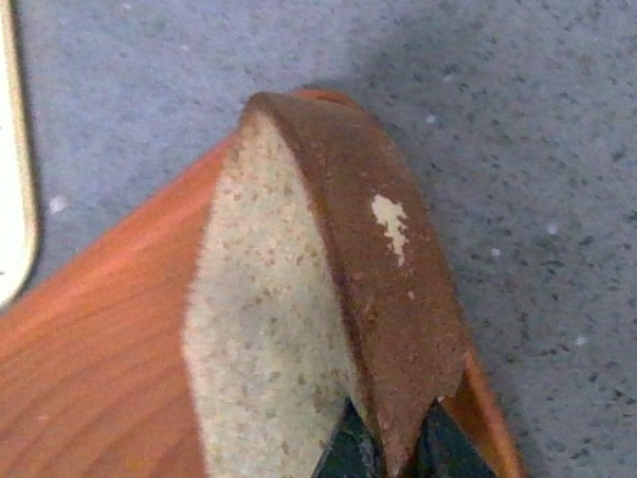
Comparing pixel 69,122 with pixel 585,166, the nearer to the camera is pixel 585,166.
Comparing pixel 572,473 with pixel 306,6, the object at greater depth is pixel 306,6.
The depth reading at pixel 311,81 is 10 inches.
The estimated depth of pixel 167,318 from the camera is 10 inches.
